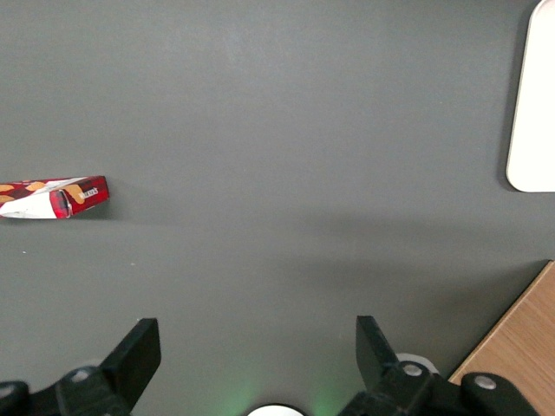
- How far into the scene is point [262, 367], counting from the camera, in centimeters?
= 63.2
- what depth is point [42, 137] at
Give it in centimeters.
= 54.7
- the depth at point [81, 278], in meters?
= 0.612
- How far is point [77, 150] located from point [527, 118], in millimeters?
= 691
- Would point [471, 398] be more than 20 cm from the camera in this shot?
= No
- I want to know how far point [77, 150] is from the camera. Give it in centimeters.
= 54.8
